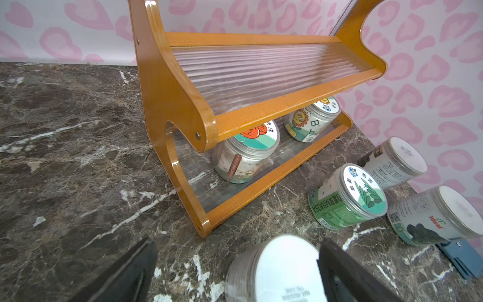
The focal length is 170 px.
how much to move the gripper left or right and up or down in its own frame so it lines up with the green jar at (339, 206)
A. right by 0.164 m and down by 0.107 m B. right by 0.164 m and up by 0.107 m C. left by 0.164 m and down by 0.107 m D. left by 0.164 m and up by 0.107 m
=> A
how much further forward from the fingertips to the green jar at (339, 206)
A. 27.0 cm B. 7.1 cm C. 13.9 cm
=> C
